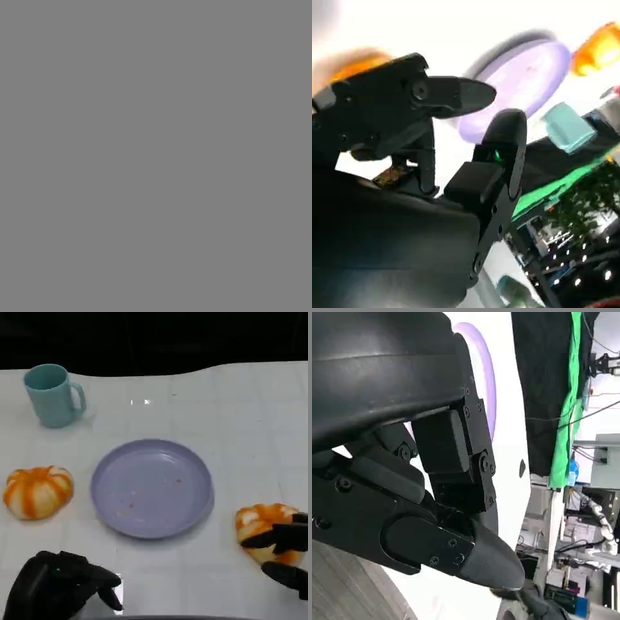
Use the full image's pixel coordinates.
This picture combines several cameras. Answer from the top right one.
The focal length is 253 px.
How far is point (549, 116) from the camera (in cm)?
56.8
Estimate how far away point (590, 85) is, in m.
0.578
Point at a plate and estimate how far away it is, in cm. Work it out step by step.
Position in the image: (526, 73)
Endpoints: (459, 135), (561, 43)
Apparent size = √((561 − 459)² + (135 − 43)²) = 137 px
Physical size ≈ 18.1 cm
Distance from the camera = focal length × physical size ÷ apparent size = 253 × 18.1 ÷ 137 = 33.4 cm
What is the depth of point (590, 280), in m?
4.733
